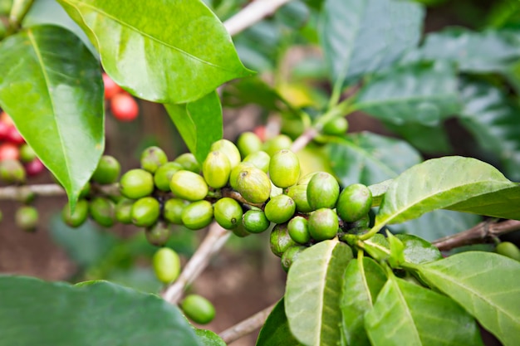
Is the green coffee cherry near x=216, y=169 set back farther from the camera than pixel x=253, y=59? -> no
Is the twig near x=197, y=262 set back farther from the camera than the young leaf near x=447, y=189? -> yes
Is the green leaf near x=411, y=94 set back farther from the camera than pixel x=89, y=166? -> yes
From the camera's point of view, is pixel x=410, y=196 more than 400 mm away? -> no
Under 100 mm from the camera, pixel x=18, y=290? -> no
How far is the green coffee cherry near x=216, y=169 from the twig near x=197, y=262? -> 82 mm
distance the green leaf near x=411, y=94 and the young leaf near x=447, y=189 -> 163 mm
